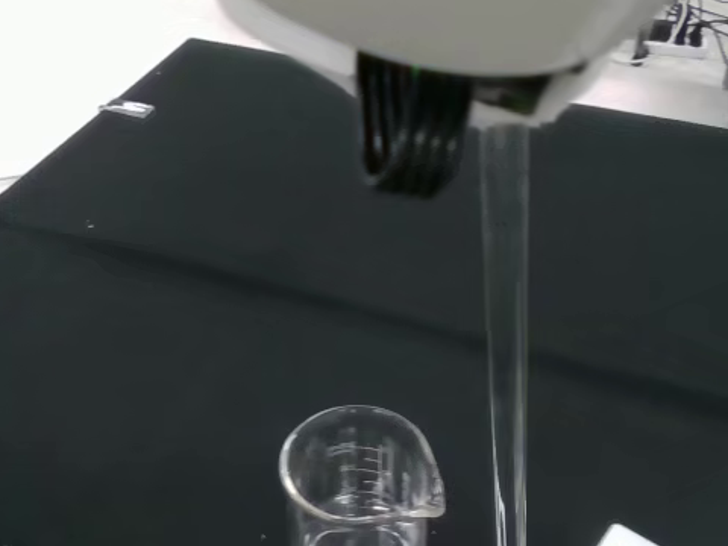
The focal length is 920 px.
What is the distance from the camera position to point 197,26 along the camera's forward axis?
262.9cm

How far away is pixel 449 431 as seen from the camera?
1.786 ft

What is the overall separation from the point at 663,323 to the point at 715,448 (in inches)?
4.14

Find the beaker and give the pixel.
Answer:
(358, 522)

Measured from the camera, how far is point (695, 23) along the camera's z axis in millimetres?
2949

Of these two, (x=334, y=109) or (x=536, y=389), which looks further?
(x=334, y=109)

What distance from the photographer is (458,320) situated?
24.35 inches

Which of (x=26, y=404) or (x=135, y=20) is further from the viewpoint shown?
(x=135, y=20)

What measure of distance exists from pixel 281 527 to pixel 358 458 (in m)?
0.078

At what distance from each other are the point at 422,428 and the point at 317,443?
0.126 m

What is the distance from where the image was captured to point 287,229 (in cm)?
69.7

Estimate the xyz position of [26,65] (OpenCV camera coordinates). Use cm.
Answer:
(-88.3, -54.2, 246.8)

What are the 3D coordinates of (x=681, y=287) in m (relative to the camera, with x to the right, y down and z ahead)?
(0.219, 0.010, 0.644)

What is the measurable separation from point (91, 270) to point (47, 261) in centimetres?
3.5

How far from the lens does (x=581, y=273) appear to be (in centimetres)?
65.6

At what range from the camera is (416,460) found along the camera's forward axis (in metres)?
0.422

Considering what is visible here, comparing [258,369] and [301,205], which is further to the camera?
[301,205]

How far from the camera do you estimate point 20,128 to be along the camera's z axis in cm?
223.1
